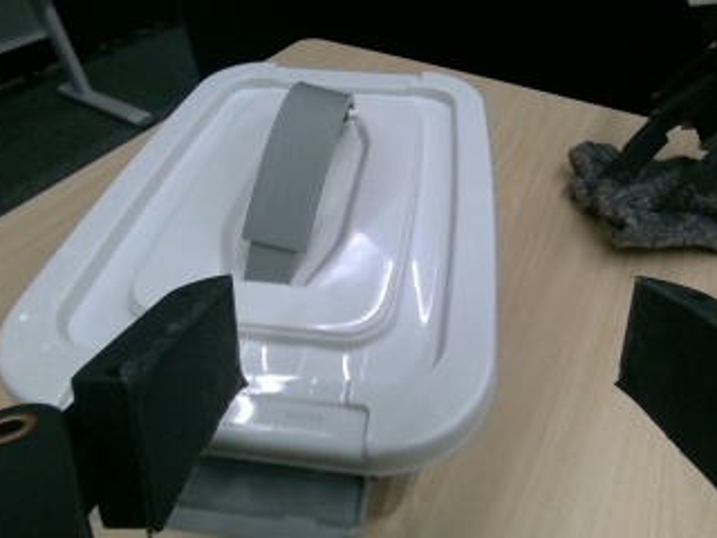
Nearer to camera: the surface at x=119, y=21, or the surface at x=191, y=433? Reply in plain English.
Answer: It's the surface at x=191, y=433.
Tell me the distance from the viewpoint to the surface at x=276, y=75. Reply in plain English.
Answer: Around 30.4 cm.
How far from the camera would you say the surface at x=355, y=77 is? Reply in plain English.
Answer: 30.3 cm from the camera.
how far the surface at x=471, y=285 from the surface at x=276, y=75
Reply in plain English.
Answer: That's roughly 20.2 cm.
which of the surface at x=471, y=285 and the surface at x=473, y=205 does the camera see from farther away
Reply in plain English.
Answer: I'd go with the surface at x=473, y=205.
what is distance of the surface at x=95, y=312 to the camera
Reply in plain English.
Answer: 18.1 cm or so.
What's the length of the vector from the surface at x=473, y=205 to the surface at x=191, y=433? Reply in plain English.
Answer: 15.9 cm or so.
